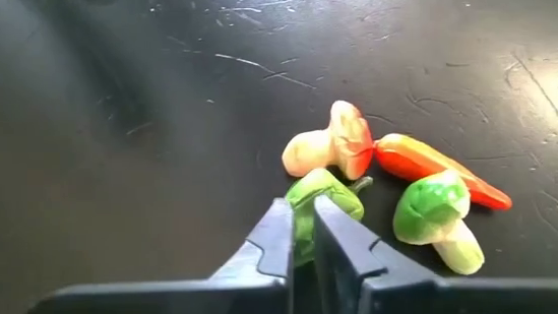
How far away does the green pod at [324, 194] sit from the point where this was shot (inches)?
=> 4.3 in
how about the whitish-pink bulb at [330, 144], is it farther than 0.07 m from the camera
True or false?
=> True
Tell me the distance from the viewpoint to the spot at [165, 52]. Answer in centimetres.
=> 14.6 cm
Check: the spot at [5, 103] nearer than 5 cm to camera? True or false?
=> False
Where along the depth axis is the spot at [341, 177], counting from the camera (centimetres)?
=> 12.3 cm
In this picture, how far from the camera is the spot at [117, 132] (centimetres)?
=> 12.9 cm
